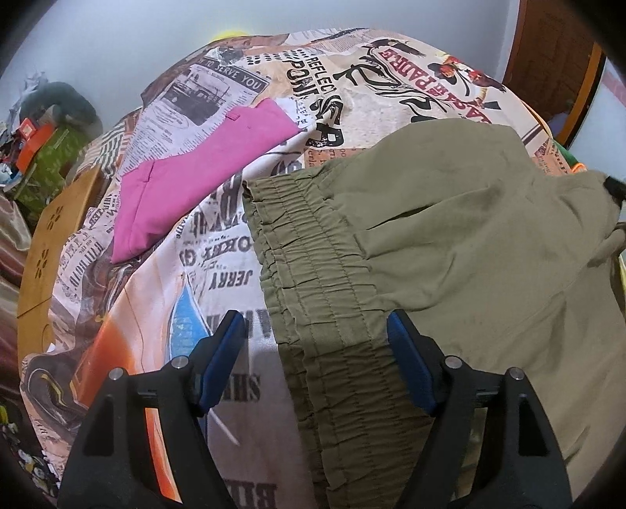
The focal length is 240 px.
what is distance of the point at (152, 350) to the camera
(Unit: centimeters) 13.9 centimeters or so.
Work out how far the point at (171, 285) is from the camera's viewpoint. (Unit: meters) Close to 0.166 meters.
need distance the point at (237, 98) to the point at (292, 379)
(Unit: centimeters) I get 43.0 centimeters.
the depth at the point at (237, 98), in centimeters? Roughly 34.7 centimeters from the viewpoint.
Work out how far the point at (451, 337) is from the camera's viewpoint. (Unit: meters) The point at (451, 337) sits about 0.105 meters away.
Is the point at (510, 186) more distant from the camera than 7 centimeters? Yes
